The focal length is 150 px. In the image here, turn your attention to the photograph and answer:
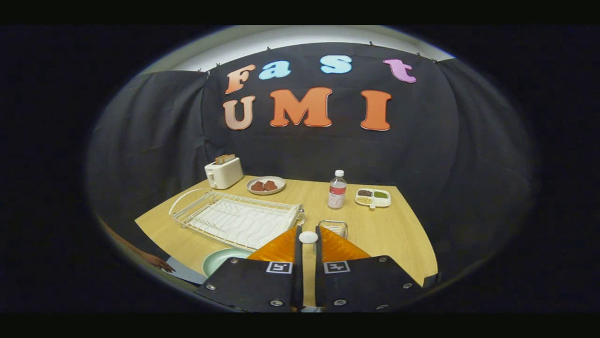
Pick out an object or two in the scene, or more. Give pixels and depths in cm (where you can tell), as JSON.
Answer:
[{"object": "small white spoon", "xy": [308, 236]}, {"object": "small wire basket", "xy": [333, 228]}, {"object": "wooden table", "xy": [398, 234], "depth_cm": 38.8}, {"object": "water bottle", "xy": [336, 189]}, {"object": "white toaster", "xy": [224, 172], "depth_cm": 70.8}, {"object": "pale green plate", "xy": [219, 260], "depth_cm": 30.4}]

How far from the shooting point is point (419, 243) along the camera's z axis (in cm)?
32.8

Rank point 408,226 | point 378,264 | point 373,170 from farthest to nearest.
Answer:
point 373,170, point 408,226, point 378,264

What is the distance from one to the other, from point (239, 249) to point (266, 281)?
1.177ft

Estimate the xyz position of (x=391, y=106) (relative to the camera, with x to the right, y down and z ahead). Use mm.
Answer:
(466, -419, 649)

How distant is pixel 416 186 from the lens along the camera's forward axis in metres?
0.731

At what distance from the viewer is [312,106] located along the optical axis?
0.768m

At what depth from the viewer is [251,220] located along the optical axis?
0.502 metres

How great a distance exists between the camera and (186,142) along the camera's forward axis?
932mm

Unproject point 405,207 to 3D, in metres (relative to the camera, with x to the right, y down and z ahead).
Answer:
(0.402, 0.147, 0.507)

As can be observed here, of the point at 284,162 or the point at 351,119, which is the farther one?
the point at 284,162

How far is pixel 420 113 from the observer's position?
1.980 ft

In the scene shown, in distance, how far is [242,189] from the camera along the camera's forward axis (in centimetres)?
74.1

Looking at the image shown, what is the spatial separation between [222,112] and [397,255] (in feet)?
4.348

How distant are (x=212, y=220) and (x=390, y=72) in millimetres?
1175

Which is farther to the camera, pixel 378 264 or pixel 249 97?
pixel 249 97

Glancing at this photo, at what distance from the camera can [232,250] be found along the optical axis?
0.334m

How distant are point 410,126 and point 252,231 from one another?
93.4cm
